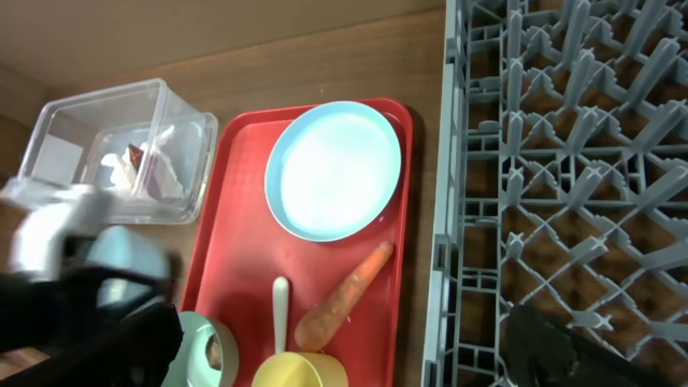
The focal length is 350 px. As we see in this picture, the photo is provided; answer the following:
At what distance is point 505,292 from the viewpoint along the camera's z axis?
0.326 metres

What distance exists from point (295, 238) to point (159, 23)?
1.394ft

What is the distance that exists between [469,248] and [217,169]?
0.368m

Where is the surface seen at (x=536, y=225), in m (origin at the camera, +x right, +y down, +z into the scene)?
(0.187, 0.031, 0.330)

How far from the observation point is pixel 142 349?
0.078 metres

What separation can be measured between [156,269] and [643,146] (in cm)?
46.8

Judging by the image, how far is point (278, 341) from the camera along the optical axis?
1.328ft

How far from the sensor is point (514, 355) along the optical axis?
9.1 centimetres

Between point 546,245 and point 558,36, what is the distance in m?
0.229

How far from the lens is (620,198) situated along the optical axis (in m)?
0.312

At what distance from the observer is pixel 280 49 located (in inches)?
22.00

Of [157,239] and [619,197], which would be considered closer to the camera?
[619,197]

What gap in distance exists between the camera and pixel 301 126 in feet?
1.544

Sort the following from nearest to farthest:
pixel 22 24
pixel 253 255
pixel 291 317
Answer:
pixel 291 317 → pixel 253 255 → pixel 22 24

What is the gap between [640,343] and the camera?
27.5 centimetres

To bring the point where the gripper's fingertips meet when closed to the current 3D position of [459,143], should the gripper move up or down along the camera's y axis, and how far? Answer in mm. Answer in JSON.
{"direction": "up", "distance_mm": 81}

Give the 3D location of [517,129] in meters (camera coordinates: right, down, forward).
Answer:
(0.158, -0.056, 0.309)

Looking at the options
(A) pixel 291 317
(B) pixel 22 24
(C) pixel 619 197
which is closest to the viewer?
(C) pixel 619 197

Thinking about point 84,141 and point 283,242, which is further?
point 84,141

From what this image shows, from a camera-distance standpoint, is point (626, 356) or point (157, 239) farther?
point (157, 239)

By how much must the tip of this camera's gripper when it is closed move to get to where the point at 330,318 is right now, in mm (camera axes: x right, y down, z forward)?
(-10, 96, 268)

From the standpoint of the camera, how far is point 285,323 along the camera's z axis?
1.340 ft

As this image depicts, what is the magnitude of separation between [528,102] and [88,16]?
2.209 ft

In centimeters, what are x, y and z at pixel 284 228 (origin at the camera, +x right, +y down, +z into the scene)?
(-6.9, 4.4, 43.0)

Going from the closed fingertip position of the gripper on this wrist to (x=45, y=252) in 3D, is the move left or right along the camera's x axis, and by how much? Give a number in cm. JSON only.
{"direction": "left", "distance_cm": 21.8}

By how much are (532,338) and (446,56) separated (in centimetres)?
29.5

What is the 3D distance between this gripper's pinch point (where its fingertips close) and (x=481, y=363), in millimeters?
281
